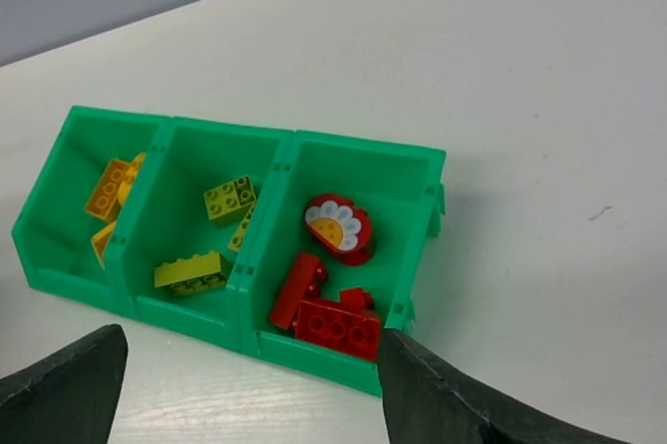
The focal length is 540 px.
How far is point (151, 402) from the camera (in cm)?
47.5
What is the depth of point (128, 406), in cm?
48.1
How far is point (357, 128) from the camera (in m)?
0.503
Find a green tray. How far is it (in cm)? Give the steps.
Pixel: (391, 180)
Edges: (194, 335), (258, 128)
Size in the image = sqrt((258 - 194)**2 + (335 - 128)**2) = 217 px
Real size ~ 17.7 cm
Depth = focal length * real size / size in the image = 540 * 17.7 / 217 = 44.0 cm
